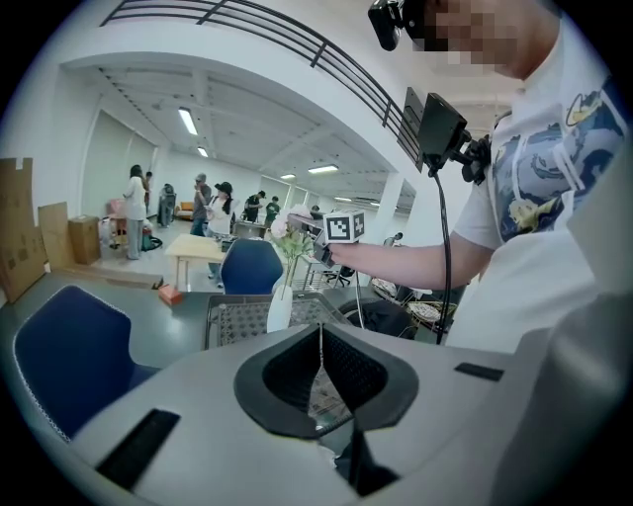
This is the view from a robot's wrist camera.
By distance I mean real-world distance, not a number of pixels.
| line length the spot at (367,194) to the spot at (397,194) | 2.35 m. |
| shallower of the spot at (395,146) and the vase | The vase. |
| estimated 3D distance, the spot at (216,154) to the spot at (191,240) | 4.77 m. |
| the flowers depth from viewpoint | 0.40 m. |
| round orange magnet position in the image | Not found. |
